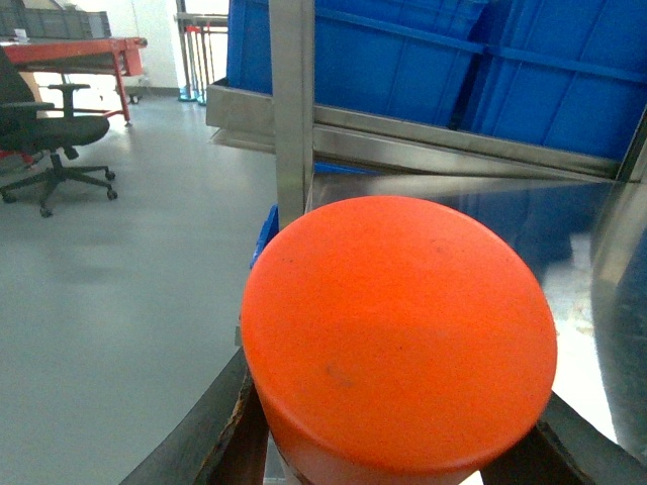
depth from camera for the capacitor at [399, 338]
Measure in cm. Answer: Its depth is about 6.0 centimetres.
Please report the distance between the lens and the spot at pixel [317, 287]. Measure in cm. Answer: Roughly 6.4 centimetres.
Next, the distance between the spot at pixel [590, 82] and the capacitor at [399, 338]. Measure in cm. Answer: approx 84.9 centimetres
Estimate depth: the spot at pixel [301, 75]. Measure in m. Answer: It's about 0.638 metres away.
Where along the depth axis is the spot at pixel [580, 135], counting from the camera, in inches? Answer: Maybe 30.0 inches.
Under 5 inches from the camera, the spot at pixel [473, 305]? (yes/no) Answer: yes
